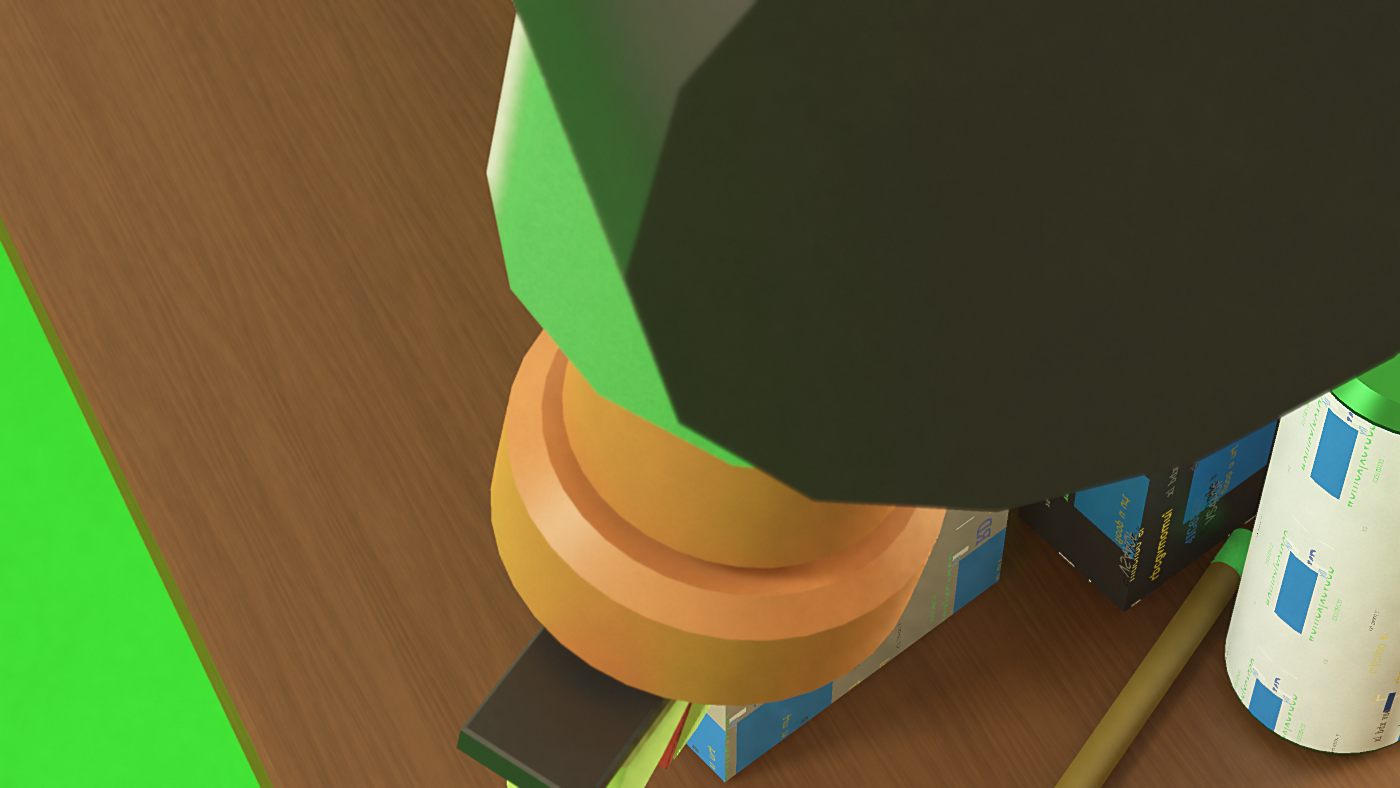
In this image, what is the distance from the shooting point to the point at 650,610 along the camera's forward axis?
373 mm

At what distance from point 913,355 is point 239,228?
579mm

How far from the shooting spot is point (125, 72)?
2.857 ft

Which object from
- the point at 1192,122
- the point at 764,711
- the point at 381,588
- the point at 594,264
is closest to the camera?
the point at 1192,122

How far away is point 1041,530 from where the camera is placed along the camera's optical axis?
29.93 inches

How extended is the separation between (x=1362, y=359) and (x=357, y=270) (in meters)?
0.549

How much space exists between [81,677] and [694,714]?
3.512 feet

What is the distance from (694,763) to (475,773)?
54 millimetres

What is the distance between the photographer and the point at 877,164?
0.252 metres

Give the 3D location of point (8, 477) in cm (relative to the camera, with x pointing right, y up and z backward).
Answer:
(-36.9, -4.5, -156.1)

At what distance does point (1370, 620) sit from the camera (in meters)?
0.672

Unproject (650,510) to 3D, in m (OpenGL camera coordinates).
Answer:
(-0.006, -0.015, -0.368)

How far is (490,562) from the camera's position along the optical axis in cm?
75.9

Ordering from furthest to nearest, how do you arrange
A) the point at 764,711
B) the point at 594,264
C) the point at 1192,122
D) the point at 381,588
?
the point at 381,588
the point at 764,711
the point at 594,264
the point at 1192,122

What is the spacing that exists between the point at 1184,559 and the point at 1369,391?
138mm

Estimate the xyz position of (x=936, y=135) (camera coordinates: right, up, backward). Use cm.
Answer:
(2.0, 2.2, -25.2)

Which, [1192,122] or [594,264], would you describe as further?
[594,264]

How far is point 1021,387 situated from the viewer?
0.931 feet

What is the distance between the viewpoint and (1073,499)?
0.738 metres

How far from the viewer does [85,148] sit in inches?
33.52

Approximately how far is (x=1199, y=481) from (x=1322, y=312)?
0.441m

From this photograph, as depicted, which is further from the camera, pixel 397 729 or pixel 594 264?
pixel 397 729

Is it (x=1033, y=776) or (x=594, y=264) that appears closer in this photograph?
(x=594, y=264)
